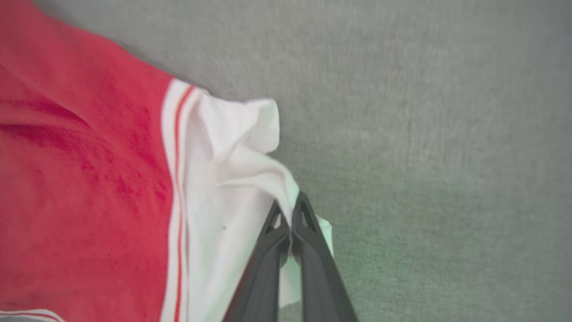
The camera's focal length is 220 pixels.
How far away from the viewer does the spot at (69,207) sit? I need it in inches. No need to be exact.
Looks like 5 inches.
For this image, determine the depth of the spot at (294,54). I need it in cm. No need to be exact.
I'd say 13 centimeters.
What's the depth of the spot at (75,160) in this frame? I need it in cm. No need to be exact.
The camera is 13 centimeters from the spot at (75,160).
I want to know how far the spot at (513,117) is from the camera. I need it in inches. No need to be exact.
5 inches, roughly.
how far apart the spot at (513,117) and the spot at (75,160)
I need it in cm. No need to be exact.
Somewhere around 26 centimeters.
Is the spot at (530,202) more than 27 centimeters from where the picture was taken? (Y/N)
N
